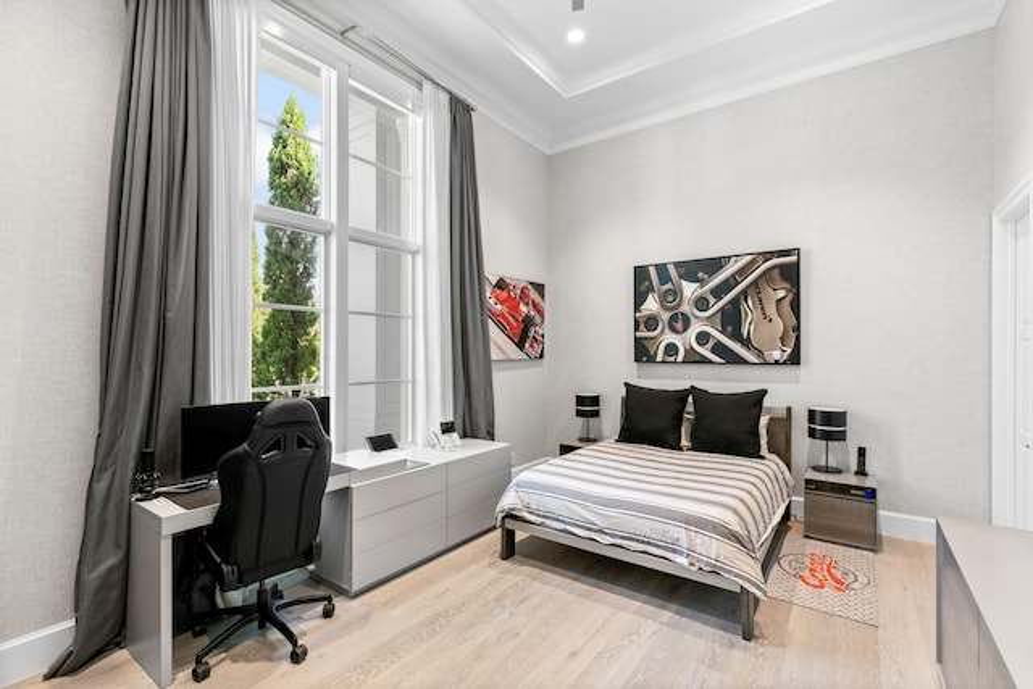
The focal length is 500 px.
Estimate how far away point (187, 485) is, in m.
2.365
